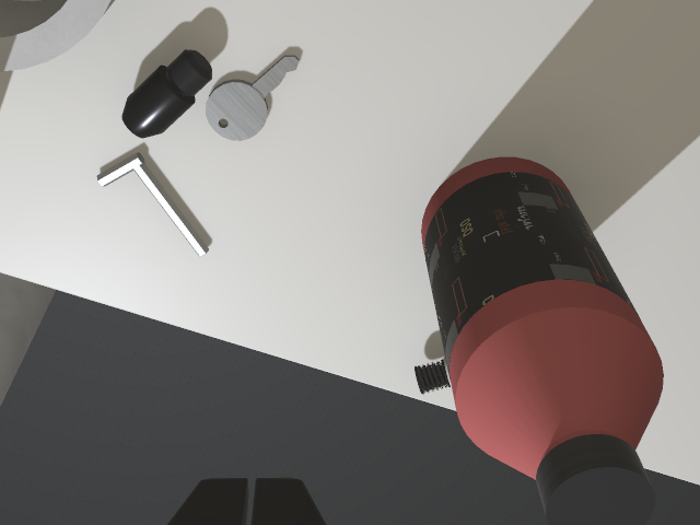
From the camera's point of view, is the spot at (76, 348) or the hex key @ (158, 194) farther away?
The spot at (76, 348)
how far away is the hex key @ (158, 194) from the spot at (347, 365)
4.9 inches
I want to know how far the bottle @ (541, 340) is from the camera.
10.6 inches
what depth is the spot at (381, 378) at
16.8 inches
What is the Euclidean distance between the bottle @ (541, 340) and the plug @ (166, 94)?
6.5 inches
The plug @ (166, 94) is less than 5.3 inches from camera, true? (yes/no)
No
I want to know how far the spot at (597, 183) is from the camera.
14.8 inches
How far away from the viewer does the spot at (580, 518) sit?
9.8 inches
